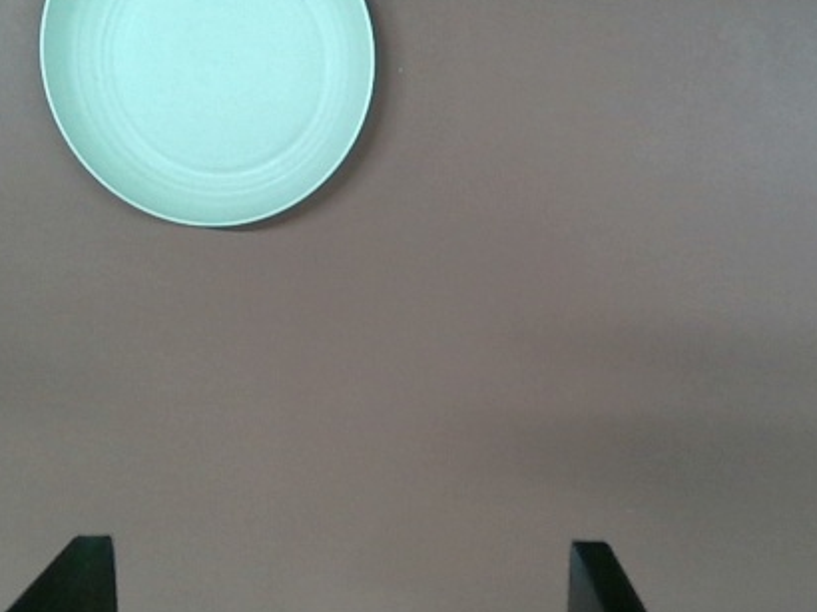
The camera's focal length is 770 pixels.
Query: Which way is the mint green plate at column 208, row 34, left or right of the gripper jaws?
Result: Left.
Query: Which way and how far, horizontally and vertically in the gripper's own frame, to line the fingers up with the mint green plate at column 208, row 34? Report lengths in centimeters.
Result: 11.8 centimeters to the left and 18.2 centimeters up.
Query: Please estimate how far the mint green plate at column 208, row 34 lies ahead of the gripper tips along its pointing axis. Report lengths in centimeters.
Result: 38.9 centimeters.
